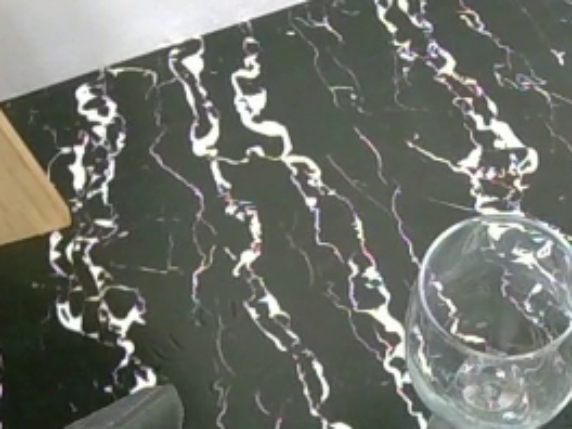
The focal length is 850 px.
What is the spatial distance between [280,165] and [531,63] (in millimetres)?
199

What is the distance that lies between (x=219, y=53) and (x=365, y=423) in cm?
31.2

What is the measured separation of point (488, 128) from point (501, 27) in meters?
0.10

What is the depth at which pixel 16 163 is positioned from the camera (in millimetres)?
540

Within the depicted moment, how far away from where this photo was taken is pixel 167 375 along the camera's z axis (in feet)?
1.72

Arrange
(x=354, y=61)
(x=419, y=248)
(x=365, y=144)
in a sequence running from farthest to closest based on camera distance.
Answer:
(x=354, y=61) > (x=365, y=144) > (x=419, y=248)

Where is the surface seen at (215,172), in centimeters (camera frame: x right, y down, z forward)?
(-4.6, -2.8, 60.2)

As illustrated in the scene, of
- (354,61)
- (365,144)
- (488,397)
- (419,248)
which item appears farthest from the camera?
(354,61)

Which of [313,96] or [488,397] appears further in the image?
[313,96]

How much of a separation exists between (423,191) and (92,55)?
0.27 metres

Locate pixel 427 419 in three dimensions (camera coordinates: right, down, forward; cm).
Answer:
(8.2, 11.9, 47.9)

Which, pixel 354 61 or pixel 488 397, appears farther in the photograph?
pixel 354 61

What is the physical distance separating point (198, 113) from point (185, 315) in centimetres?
16.1

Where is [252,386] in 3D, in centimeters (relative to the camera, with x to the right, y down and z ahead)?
(-1.9, 10.3, 50.9)

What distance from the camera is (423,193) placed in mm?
565

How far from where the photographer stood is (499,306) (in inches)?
13.02

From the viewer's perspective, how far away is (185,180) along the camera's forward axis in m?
0.60

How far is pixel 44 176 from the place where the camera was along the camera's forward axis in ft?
1.84

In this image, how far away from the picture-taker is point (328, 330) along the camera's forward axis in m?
0.52

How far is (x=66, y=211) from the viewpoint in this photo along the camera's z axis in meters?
0.59

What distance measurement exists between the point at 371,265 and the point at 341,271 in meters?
0.02

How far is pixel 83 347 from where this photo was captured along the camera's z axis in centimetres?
54.4

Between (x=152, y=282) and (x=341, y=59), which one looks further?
(x=341, y=59)
